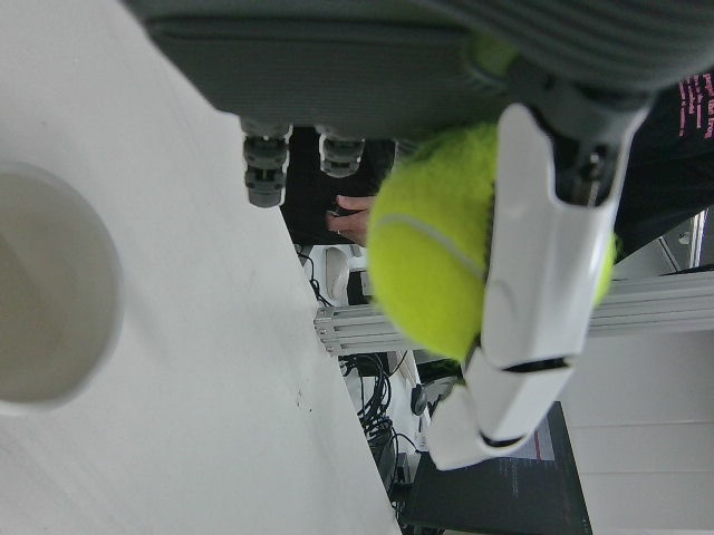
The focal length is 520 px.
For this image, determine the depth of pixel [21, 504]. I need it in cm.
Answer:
27.7 cm
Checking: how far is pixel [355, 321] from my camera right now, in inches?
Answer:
27.0 in
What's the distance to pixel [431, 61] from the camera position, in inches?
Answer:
3.2 in
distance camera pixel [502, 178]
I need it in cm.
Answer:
8.2 cm
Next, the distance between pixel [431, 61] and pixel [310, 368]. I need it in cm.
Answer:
61.5 cm
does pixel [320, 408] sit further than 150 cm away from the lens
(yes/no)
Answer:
no
